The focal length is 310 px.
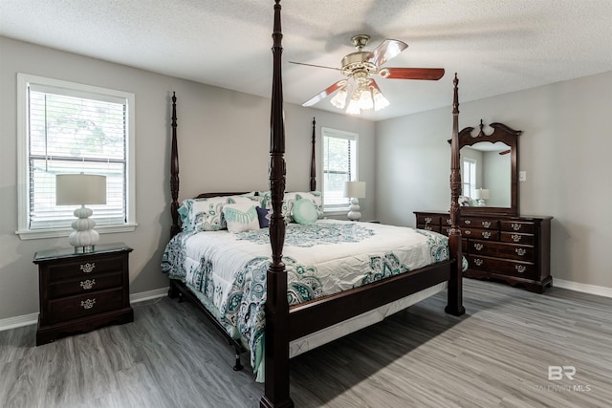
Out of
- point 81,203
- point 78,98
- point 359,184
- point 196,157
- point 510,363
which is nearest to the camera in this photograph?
point 510,363

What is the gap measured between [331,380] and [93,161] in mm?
3027

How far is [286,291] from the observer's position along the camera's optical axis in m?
1.69

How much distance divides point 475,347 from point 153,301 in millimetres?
3159

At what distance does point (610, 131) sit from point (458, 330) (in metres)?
2.97

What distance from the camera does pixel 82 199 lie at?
8.39ft

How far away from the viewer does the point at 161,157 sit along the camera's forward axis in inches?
138

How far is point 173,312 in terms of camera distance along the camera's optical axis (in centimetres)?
307

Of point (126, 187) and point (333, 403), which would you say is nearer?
point (333, 403)

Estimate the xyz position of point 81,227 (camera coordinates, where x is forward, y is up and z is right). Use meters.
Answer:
(2.71, -0.21, -1.98)

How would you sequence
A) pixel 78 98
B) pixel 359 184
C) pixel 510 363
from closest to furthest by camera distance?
pixel 510 363 < pixel 78 98 < pixel 359 184

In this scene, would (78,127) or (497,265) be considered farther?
(497,265)

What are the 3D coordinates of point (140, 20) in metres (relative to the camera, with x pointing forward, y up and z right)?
(2.38, 1.43, -1.29)

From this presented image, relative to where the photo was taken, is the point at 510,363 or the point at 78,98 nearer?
the point at 510,363

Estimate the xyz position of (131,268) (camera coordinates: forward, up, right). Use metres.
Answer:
(3.36, -0.71, -1.91)

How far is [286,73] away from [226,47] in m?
0.78

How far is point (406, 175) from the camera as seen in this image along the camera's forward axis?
5.45 meters

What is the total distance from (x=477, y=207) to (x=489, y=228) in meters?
0.53

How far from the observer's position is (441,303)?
3.31 meters

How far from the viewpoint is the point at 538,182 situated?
3988 mm

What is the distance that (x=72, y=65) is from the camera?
9.78 ft

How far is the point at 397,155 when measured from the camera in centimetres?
559

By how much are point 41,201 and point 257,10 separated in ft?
8.55
